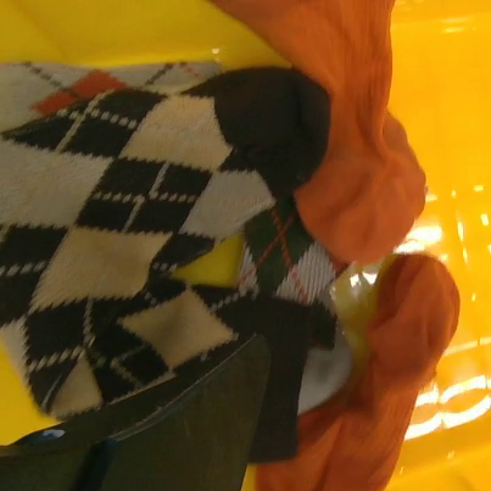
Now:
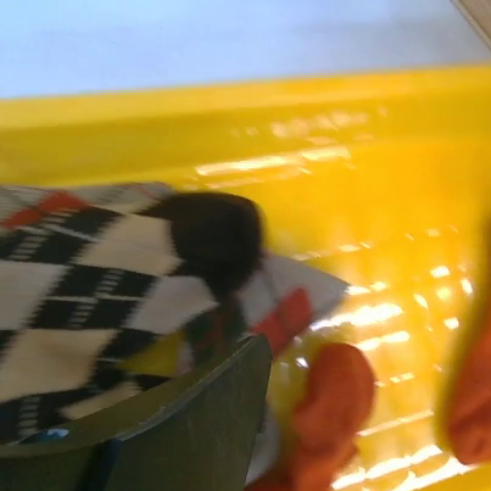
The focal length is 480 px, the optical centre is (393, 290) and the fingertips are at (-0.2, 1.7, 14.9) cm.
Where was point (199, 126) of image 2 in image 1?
out of view
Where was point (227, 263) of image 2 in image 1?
[287, 156]
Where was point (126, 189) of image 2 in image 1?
[169, 68]
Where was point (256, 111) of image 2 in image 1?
out of view
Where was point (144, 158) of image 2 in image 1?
[186, 29]
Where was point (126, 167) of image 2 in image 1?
[167, 40]
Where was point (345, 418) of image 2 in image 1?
[429, 334]
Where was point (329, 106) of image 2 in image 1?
out of view
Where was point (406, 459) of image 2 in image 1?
[484, 381]
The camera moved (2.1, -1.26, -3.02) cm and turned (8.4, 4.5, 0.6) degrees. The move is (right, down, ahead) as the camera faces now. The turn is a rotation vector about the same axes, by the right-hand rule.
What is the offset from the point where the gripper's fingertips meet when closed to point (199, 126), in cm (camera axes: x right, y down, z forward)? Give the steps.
Match in image 1: out of view, so can't triangulate
Estimated depth ≈ 20.9 cm
Right of the camera = (x - centre x) × depth / focal length = (199 - 393) × 20.9 / 480 = -8.4 cm
Down from the camera = (y - centre y) × depth / focal length = (126 - 290) × 20.9 / 480 = -7.1 cm
From the fingertips = (right, down, depth) - fingertips = (-8.4, -7.1, 20.9) - (-0.2, 1.7, 14.9) = (-8.2, -8.8, 6.0) cm
Between the fingers? no
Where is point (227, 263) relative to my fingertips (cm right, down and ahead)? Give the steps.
Match in image 1: (287, 156)
Lens distortion: small
With the camera's turn undone = (287, 156) rotated by (-8.4, -4.5, -0.6) degrees = (249, 229)
Shift in y = 229 - 263 = -34 px
Pixels from centre = 229 - 290 = -61 px
Depth = (focal length × move down - pixels from centre × move ahead) / shift = (480 × (-1.26) - (-61) × (-3.02)) / (-34) = (-604.8 - 184.22) / (-34) = -789.02 / (-34) = 23.2 cm
Right of the camera = (x - centre x) × depth / focal length = (227 - 393) × 23.2 / 480 = -8.0 cm
Down from the camera = (y - centre y) × depth / focal length = (263 - 290) × 23.2 / 480 = -1.3 cm
From the fingertips = (right, down, depth) - fingertips = (-8.0, -1.3, 23.2) - (-0.2, 1.7, 14.9) = (-7.8, -3.0, 8.3) cm
Between the fingers? no
